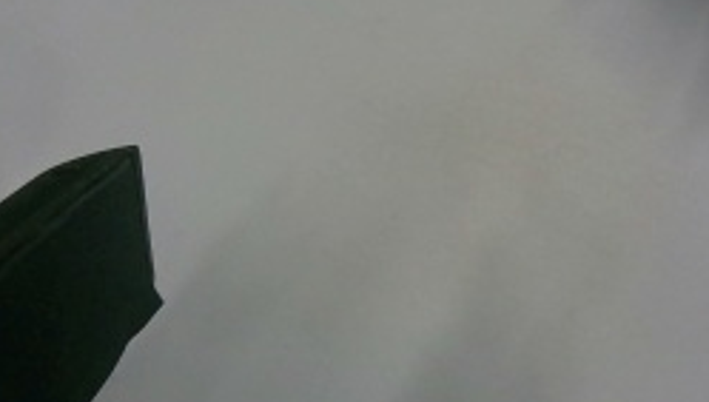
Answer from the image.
<question>How far does the camera sit from point column 340, row 315?
A. 41.0 cm
B. 130.9 cm
C. 23.0 cm
D. 73.3 cm</question>
<answer>C. 23.0 cm</answer>
<question>What is the depth value of point column 476, row 38?
A. 30.8 cm
B. 17.0 cm</question>
<answer>A. 30.8 cm</answer>
<question>How far is point column 519, row 129 located from point column 476, row 38?
A. 6.2 cm
B. 9.2 cm</question>
<answer>A. 6.2 cm</answer>
<question>Which one's nearer, point column 271, row 152 or point column 251, row 340?
A. point column 271, row 152
B. point column 251, row 340</question>
<answer>B. point column 251, row 340</answer>
<question>How far does the camera sit from point column 550, row 101?
A. 56.9 cm
B. 28.4 cm
C. 114.2 cm
D. 229.0 cm</question>
<answer>B. 28.4 cm</answer>
<question>So how far is point column 271, row 152 from point column 251, row 340?
A. 8.4 cm
B. 26.2 cm
C. 46.3 cm
D. 14.8 cm</question>
<answer>A. 8.4 cm</answer>
